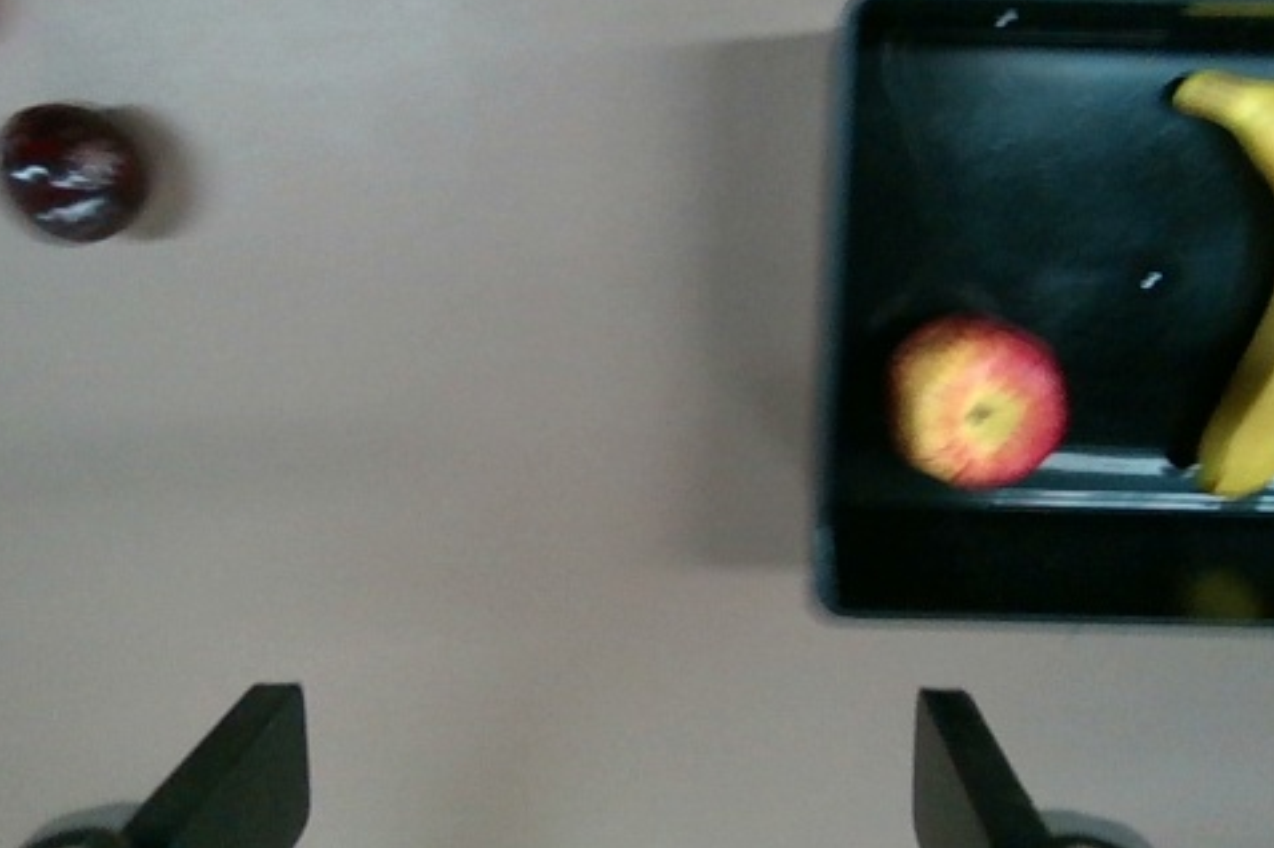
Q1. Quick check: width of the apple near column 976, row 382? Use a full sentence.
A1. The apple near column 976, row 382 measures 7.1 cm across.

